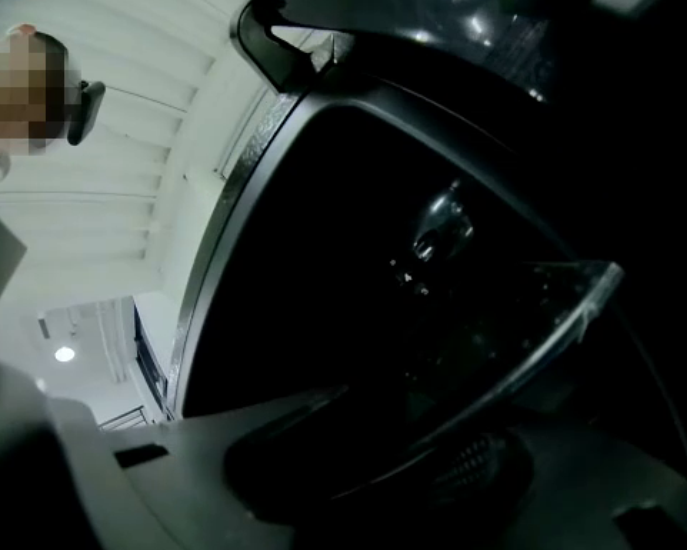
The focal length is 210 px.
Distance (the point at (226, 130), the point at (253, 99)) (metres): 0.29
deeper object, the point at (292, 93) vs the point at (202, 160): point at (202, 160)
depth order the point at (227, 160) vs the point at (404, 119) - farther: point at (227, 160)
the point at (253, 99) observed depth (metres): 1.24
